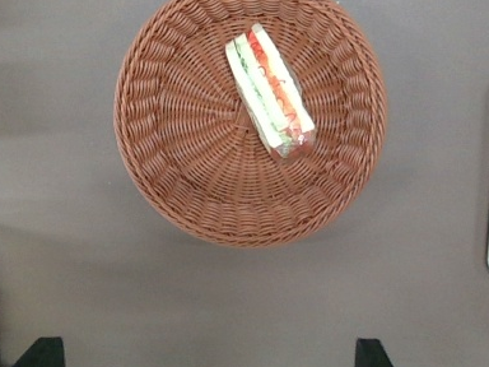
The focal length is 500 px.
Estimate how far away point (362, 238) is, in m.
0.620
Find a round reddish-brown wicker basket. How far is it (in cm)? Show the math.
Location: (185, 143)
Edges: (113, 110), (386, 110)
Size in pixels = 386 - 113 = 273 px
Actual size ≈ 29.2 cm
Depth = focal length × actual size / size in pixels = 500 × 29.2 / 273 = 53.5 cm
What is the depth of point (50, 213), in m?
0.620
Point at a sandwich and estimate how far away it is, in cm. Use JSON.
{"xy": [271, 92], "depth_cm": 47.9}
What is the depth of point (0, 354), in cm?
67.1
